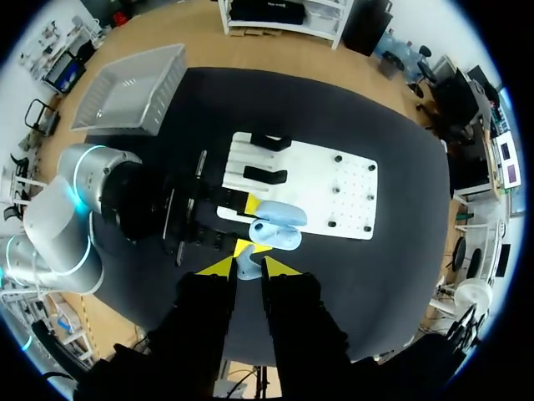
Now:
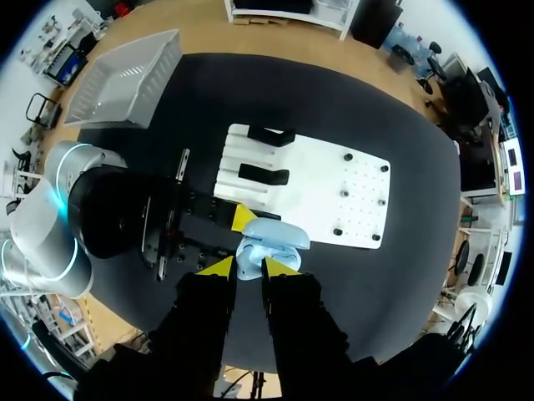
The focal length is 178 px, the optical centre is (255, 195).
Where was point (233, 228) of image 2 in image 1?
[246, 212]
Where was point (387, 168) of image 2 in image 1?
[374, 167]
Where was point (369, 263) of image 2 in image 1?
[362, 255]
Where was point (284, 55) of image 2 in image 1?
[278, 66]
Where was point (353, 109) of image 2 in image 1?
[342, 117]
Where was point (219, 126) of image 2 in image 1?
[223, 134]
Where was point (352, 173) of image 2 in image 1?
[342, 172]
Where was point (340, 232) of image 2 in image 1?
[334, 224]
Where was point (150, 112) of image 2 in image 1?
[159, 120]
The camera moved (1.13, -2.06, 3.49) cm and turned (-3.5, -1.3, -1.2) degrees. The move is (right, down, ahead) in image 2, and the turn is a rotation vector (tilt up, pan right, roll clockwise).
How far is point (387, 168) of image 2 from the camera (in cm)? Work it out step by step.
Match in image 1: (374, 167)
Lens distortion: too large to triangulate
Depth: about 24.7 cm
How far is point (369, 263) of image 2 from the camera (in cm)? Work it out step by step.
Match in image 1: (362, 255)
Lens distortion: too large to triangulate
Depth: about 25.1 cm
